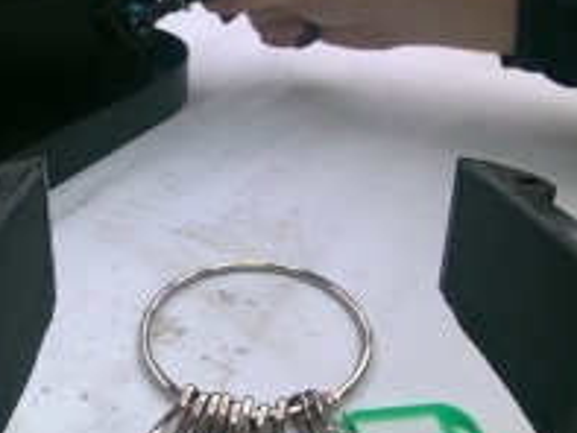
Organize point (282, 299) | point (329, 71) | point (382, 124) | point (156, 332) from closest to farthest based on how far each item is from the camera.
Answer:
point (156, 332) < point (282, 299) < point (382, 124) < point (329, 71)

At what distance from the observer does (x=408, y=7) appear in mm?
402

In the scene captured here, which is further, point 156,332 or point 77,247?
point 77,247

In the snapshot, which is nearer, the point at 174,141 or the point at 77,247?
the point at 77,247

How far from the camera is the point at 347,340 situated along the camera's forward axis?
0.252m

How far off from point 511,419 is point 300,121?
23.7 centimetres

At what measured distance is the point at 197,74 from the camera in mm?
474

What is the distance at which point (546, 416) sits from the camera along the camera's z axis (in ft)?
0.293

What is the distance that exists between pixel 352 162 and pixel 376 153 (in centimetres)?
2.0

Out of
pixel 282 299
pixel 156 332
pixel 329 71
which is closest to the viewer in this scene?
pixel 156 332

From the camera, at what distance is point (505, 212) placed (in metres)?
0.098

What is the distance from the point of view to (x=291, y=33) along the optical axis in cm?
42.6

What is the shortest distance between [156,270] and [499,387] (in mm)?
141

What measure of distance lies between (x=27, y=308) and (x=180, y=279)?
0.587 feet

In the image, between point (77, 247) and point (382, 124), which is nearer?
point (77, 247)

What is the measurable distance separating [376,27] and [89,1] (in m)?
0.182

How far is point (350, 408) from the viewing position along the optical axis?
22.5 cm

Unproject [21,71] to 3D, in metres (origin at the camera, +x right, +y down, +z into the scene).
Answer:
(-0.153, -0.084, 0.346)

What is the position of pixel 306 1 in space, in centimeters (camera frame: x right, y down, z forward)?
(1.0, -13.5, 39.9)

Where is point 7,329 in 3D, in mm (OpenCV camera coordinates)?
(-38, 15, 82)

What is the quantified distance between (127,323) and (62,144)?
11.9 centimetres

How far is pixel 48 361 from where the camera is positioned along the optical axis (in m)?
0.226

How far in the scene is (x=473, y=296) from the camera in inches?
4.26
